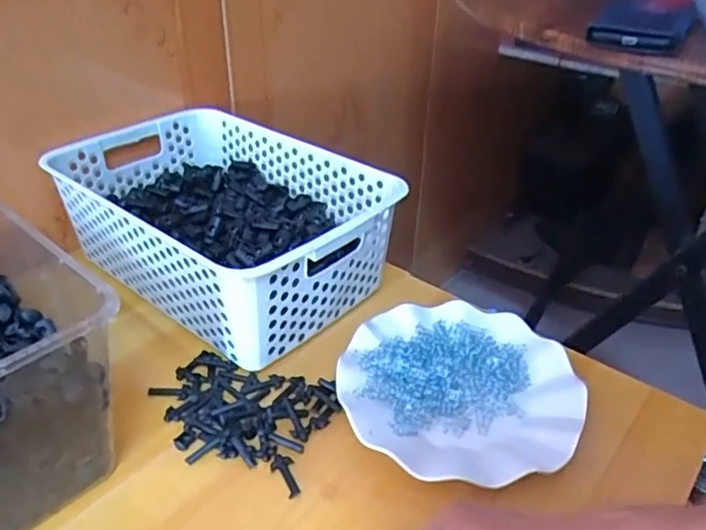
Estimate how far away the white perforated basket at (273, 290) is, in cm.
58.0
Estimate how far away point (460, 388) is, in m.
0.459
